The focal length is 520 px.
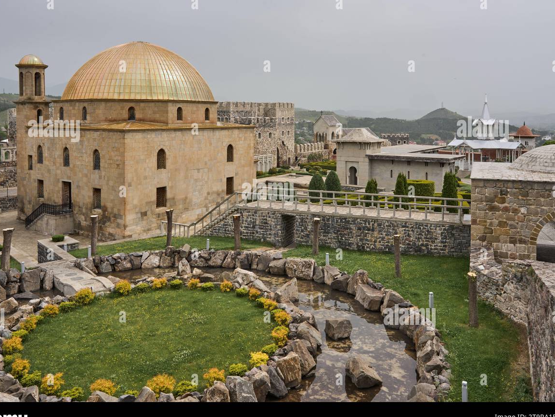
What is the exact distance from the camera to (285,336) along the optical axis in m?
13.3

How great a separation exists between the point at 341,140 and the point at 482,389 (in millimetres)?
28097

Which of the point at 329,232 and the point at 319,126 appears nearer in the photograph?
the point at 329,232

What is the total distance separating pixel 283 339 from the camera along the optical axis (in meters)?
13.2

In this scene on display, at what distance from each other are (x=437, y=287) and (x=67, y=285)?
1247 centimetres

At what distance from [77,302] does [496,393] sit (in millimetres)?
11994

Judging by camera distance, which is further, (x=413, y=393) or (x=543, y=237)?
(x=543, y=237)

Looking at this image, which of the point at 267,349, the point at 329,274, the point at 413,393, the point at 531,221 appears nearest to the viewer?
the point at 413,393

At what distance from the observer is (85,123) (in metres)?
28.2

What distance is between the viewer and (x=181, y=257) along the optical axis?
862 inches

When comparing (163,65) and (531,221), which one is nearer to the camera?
(531,221)

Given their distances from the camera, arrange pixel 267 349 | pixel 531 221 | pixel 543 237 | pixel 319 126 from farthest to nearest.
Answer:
pixel 319 126 > pixel 543 237 > pixel 531 221 > pixel 267 349

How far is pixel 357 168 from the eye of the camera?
124ft

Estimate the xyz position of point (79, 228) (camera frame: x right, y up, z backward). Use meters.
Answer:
(-10.29, -1.02, -26.92)

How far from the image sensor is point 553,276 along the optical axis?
11.6m

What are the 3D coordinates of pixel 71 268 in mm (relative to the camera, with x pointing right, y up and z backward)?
(-7740, -2243, -19473)

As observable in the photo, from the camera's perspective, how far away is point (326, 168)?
60173 millimetres

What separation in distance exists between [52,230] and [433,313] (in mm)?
19797

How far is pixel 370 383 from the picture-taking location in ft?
39.0

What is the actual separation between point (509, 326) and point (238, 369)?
23.9 feet

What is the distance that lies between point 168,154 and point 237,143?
5.57m

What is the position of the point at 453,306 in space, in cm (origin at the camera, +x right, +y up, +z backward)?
(516, -289, -1543)

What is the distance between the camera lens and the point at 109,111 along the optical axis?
27709 millimetres
